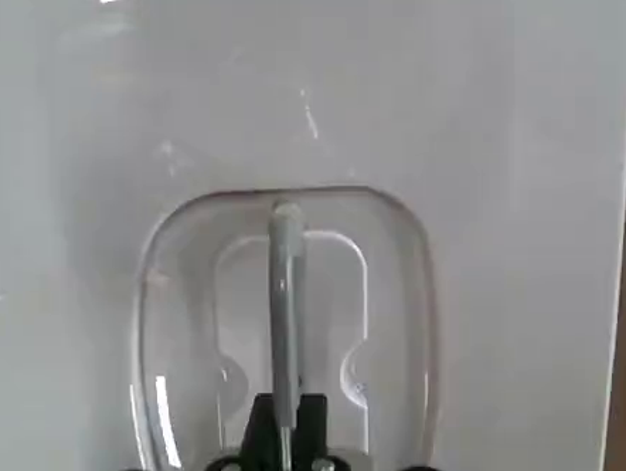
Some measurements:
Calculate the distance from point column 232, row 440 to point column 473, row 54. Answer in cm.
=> Looks like 14.3 centimetres.
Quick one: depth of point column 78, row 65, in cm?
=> About 14.9 centimetres.
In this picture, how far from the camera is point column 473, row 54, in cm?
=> It's roughly 16.4 centimetres from the lens.
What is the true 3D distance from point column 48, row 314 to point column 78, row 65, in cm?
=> Close to 7.1 centimetres.
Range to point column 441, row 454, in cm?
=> Around 19.3 centimetres.
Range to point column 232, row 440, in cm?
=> The camera is 17.9 centimetres from point column 232, row 440.
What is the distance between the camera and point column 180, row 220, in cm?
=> About 16.2 centimetres from the camera.
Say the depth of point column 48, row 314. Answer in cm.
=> Around 16.1 centimetres.
